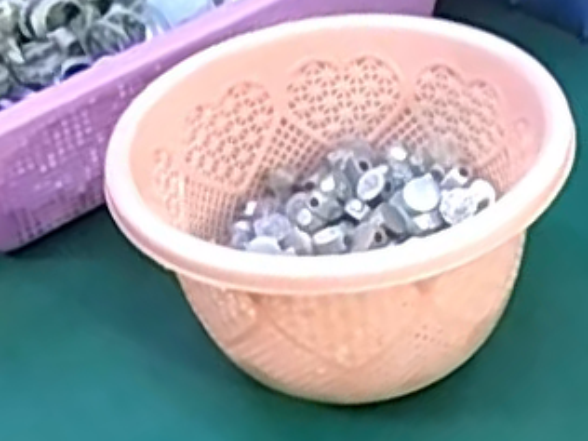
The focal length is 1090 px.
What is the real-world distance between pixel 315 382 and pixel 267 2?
16.7cm

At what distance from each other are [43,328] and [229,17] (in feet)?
0.469

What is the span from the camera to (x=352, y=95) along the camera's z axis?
0.433 meters

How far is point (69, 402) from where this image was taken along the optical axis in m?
0.408

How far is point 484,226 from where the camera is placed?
1.026 ft

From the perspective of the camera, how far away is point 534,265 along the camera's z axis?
1.374 feet

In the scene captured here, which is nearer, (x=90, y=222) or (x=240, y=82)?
(x=240, y=82)

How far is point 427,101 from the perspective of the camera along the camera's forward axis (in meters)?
0.423

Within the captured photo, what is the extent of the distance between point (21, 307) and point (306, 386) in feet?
0.464

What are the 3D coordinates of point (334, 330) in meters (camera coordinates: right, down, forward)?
(0.012, 0.034, 0.336)

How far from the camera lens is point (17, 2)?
550mm

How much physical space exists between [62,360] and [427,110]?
0.170 meters

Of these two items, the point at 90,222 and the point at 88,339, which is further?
the point at 90,222

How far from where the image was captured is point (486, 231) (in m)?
0.313

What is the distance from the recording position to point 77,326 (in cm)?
43.5

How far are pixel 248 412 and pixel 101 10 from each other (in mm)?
244

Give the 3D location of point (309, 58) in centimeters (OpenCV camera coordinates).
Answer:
(0.7, -6.1, 42.4)

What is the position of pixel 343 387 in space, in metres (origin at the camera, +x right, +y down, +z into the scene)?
(0.017, 0.056, 0.364)

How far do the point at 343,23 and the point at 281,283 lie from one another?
0.486 ft

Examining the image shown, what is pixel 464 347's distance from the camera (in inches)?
14.34
